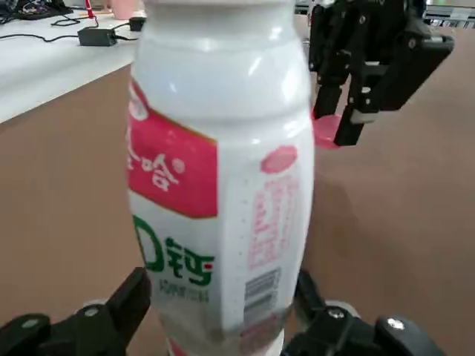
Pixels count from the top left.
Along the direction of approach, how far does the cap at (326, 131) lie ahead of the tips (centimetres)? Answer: approx. 14 centimetres
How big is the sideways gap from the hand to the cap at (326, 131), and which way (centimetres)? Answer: right 9 centimetres
